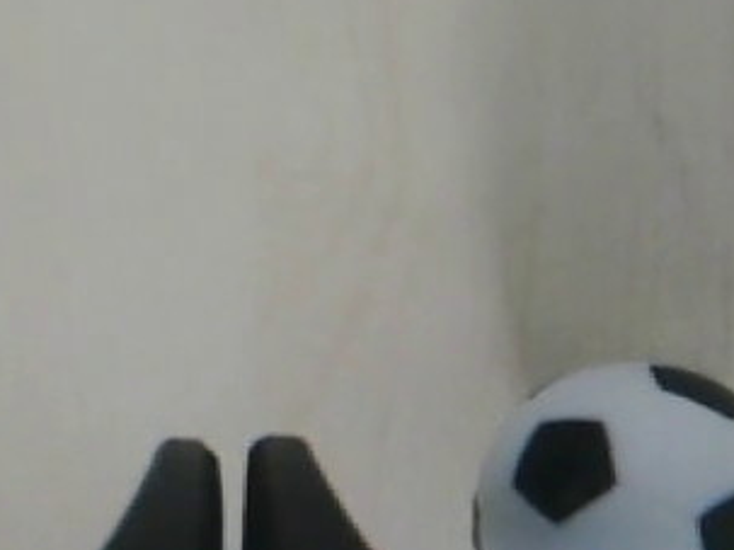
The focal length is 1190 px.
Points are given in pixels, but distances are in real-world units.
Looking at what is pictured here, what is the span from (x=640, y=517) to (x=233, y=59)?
0.073 metres

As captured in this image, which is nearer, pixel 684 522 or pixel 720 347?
pixel 684 522

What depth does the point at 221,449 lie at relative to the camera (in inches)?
6.17

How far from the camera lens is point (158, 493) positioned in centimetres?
10.2

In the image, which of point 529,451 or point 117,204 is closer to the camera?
point 529,451

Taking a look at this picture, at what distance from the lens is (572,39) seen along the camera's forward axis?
144mm

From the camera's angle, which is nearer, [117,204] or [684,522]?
[684,522]

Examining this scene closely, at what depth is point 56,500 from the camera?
160mm

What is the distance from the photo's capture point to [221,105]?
5.93 inches

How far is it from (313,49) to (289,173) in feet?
0.052

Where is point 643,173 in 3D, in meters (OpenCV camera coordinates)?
(0.032, -0.012, 0.145)

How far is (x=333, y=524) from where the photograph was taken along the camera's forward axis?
0.323ft

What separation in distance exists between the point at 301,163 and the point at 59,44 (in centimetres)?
3.6

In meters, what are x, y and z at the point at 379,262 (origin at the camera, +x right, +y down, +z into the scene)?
(0.001, -0.002, 0.151)

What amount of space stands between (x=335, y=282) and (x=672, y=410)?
48mm

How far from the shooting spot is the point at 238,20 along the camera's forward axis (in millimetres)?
149

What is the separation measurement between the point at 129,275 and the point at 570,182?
0.057 m

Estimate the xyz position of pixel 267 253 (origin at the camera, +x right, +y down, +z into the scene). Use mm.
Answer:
(-13, -3, 152)

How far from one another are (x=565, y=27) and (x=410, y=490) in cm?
6.0

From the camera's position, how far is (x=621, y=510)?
0.115 meters

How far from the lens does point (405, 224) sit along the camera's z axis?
0.491 feet
